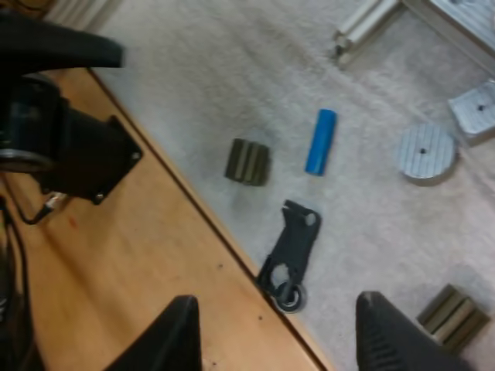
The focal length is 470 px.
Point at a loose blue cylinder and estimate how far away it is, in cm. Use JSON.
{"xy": [321, 141], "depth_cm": 46.3}
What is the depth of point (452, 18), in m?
0.390
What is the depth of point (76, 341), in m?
0.564
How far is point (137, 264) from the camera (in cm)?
54.8
